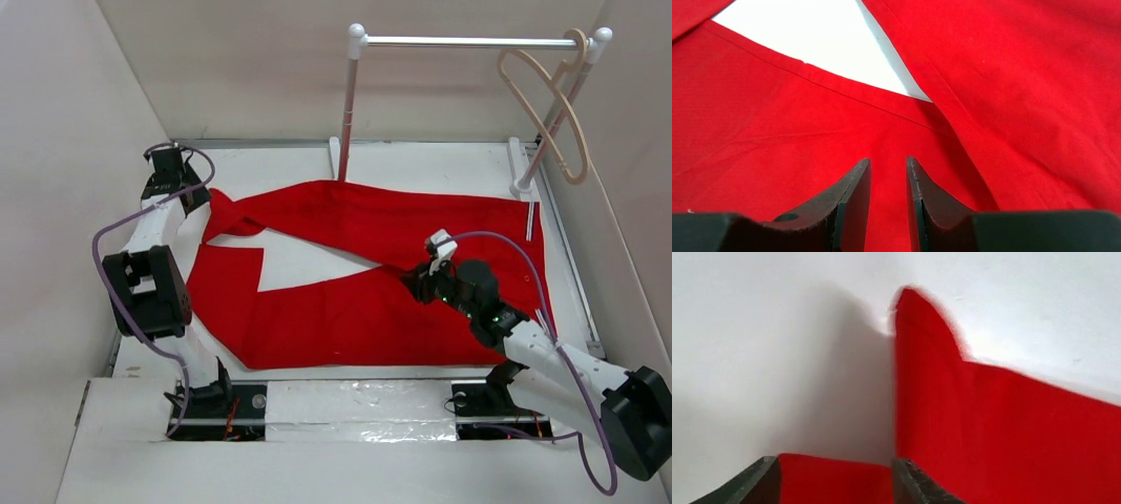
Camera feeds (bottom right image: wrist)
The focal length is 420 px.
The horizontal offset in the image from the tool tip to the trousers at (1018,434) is 120 millimetres to the right.
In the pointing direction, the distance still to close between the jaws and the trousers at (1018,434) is 86 millimetres.
